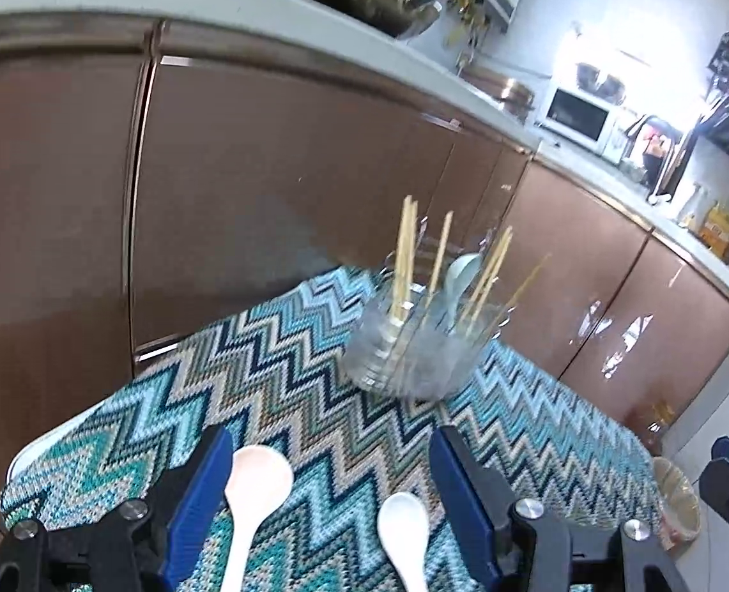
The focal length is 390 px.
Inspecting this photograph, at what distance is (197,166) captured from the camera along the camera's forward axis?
320 mm

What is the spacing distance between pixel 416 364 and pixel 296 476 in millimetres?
160

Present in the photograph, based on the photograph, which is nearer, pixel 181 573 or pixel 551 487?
pixel 181 573

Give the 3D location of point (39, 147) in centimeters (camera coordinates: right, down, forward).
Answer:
(-22.5, -11.4, 19.2)

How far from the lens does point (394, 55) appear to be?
1.373 ft

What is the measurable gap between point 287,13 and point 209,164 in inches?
6.37

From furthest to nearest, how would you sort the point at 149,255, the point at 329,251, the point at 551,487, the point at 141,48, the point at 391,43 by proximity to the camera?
the point at 329,251
the point at 391,43
the point at 551,487
the point at 149,255
the point at 141,48

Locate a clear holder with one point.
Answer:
(411,346)

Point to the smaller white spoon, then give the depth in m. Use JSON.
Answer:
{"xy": [408, 557], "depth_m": 0.242}

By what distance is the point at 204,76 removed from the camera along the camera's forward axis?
0.27 metres

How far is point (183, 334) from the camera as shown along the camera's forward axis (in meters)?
0.42

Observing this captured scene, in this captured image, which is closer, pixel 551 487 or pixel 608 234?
pixel 551 487

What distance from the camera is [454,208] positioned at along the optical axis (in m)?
0.85

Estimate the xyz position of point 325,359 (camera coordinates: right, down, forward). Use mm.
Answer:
(-42, 68, 418)

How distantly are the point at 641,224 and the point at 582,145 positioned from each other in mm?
649

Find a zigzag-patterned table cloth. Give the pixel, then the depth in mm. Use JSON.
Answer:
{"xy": [312, 384], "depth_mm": 379}

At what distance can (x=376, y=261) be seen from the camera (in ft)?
2.32

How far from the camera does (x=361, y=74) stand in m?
0.41

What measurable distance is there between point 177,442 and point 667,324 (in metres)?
1.31

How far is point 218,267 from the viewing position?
41.3 cm
